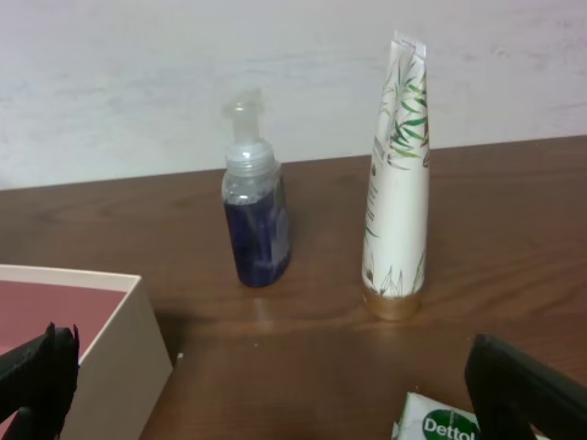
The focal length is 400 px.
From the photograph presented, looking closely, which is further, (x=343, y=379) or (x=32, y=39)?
(x=32, y=39)

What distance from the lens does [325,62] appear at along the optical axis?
0.525 meters

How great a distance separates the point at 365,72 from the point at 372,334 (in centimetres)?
36.3

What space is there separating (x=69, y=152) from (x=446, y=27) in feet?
1.806

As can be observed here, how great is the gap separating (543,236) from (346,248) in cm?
19.6

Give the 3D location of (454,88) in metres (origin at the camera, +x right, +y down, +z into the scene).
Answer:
(0.220, -0.181, 0.557)

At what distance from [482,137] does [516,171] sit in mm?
89

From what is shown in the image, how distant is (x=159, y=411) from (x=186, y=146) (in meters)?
0.395

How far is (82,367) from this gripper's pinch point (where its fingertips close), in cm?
14.2

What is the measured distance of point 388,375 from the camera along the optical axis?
283 mm

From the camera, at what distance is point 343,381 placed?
0.281 m

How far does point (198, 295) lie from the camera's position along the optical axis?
1.203ft

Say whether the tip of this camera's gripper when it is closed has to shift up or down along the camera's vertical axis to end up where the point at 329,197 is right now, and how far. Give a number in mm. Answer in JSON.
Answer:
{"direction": "up", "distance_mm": 63}

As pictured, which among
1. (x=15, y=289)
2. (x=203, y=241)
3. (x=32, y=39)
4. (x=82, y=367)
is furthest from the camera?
(x=32, y=39)

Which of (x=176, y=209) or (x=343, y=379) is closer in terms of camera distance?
(x=343, y=379)

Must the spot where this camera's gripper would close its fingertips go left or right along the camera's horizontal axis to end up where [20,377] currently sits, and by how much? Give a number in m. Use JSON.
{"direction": "left", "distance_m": 0.046}

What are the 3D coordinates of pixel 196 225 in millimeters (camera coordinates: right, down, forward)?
(-118, 7, 473)

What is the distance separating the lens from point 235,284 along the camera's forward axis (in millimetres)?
377

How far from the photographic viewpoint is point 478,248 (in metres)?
0.399

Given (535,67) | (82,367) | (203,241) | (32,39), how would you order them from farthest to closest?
(535,67) > (32,39) > (203,241) > (82,367)

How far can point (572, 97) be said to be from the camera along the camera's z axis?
574 mm

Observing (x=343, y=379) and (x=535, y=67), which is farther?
(x=535, y=67)

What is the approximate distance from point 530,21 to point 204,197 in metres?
0.475

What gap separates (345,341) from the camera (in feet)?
1.023

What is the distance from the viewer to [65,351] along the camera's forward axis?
88 millimetres

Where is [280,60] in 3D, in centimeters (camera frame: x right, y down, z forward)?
(-1.8, -20.9, 51.9)

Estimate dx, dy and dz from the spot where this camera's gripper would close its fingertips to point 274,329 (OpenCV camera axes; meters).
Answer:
(-0.010, 0.055, 0.231)
